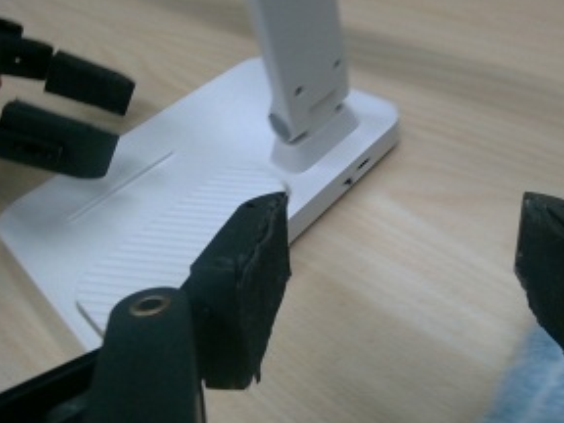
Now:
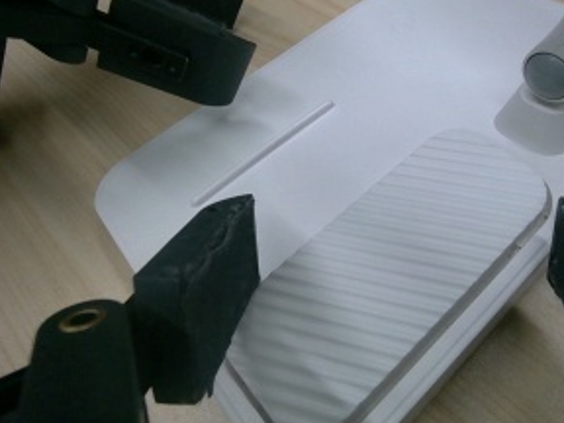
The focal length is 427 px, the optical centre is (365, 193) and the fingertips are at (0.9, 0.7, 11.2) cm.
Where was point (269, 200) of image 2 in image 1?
[110, 222]
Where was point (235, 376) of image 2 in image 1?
[83, 313]
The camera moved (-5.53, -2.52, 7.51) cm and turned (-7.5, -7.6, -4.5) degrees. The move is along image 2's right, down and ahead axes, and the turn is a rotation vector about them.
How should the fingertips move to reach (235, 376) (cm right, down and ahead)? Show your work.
In image 1: (83, 313)
Lens distortion: small
Without the rotation = (83, 313) rotated by (7.5, 7.6, 4.5) degrees = (158, 230)
Shift in y = 230 - 376 = -146 px
Pixels from centre = 230 - 193 = 37 px
Depth = (focal length × move down - pixels from centre × move ahead) / shift = (427 × (-2.52) - 37 × 7.51) / (-146) = (-1076.04 - 277.87) / (-146) = -1353.91 / (-146) = 9.3 cm
Right of the camera = (x - centre x) × depth / focal length = (235 - 365) × 9.3 / 427 = -2.8 cm
Down from the camera = (y - centre y) × depth / focal length = (376 - 193) × 9.3 / 427 = 4.0 cm
From the fingertips = (right, down, depth) - fingertips = (-2.8, 4.0, 9.3) - (0.9, 0.7, 11.2) = (-3.7, 3.3, -1.9) cm
Would the fingertips close on that exact spot? no
